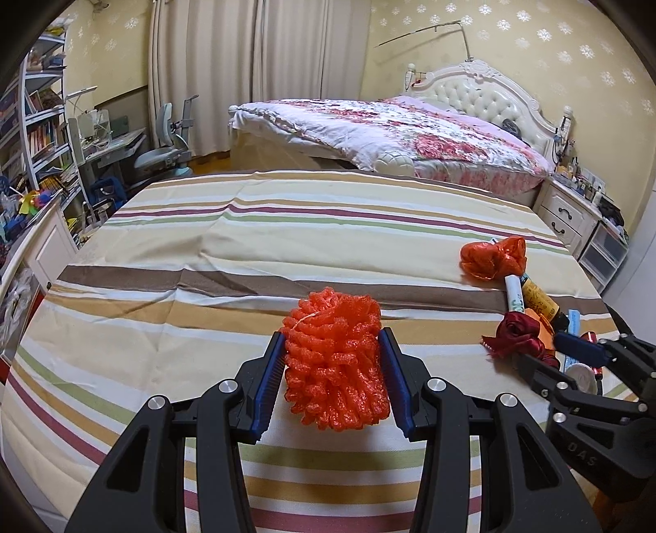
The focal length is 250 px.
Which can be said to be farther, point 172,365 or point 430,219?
point 430,219

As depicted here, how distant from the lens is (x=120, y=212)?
11.49 inches

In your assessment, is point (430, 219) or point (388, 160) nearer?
point (430, 219)

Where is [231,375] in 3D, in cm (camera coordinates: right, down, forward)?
(-6.3, 6.3, 14.1)

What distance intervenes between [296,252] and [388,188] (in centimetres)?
20.2

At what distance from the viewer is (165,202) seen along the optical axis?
308 millimetres

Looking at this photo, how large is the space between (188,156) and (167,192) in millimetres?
1852

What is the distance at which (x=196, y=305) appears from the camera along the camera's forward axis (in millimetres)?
178

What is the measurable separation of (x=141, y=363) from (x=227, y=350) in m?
0.07

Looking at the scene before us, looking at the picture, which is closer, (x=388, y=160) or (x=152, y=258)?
(x=152, y=258)

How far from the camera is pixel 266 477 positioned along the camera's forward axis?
98 millimetres

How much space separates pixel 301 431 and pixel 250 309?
0.315 feet

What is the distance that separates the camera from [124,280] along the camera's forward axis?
190mm

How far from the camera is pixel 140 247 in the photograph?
0.23 metres

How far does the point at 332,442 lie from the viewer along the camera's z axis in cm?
11.7

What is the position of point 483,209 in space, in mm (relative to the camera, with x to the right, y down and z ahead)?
(242, -105, 338)

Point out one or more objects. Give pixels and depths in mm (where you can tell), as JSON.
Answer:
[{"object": "bookshelf", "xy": [37, 123]}, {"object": "striped bed cover", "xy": [205, 254], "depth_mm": 220}, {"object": "white nightstand", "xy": [570, 213]}, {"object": "orange foam net ball", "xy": [336, 361]}]

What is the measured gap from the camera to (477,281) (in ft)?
0.72
